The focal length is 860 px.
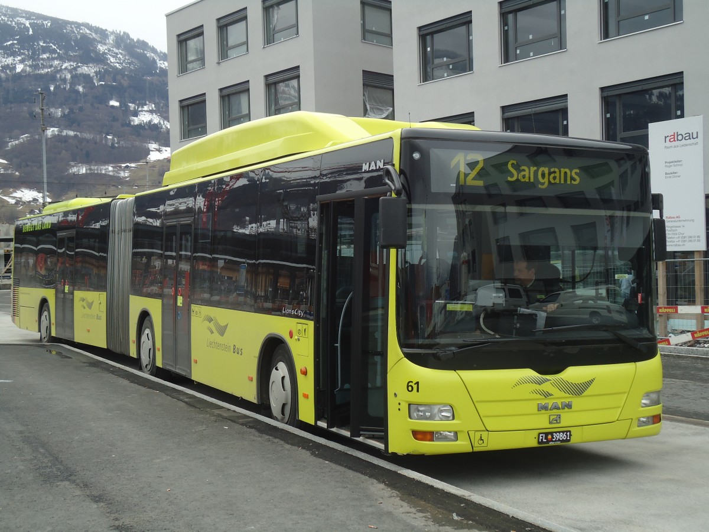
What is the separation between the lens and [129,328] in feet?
48.2

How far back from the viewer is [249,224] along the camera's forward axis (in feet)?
32.5

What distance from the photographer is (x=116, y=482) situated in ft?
21.9

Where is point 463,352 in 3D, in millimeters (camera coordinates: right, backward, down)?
(843, -6664, 669)

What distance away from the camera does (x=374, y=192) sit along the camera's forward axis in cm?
727

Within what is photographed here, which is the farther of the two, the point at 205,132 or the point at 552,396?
the point at 205,132

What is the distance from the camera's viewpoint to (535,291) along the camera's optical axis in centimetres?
688

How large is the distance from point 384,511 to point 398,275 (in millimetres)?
1884

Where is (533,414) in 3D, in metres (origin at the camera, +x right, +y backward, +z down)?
(1.41, -6.81, 1.17)

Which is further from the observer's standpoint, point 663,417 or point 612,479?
point 663,417

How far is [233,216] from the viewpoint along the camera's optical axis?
34.2ft

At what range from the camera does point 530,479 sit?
7.09 metres

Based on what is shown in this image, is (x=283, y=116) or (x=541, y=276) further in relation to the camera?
(x=283, y=116)

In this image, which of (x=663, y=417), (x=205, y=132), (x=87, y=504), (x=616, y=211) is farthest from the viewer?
(x=205, y=132)

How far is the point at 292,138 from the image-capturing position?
9.54 meters

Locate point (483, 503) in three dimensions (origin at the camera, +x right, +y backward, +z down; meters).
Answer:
(0.88, -5.92, 1.63)

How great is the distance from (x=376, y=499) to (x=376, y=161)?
278cm

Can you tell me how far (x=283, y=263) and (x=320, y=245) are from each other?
93cm

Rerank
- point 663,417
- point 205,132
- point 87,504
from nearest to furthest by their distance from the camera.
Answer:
point 87,504 < point 663,417 < point 205,132

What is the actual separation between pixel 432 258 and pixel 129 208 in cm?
942

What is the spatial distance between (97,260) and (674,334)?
11.9 metres

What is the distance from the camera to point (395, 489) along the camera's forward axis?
6.37 meters

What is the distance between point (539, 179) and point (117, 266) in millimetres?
10103
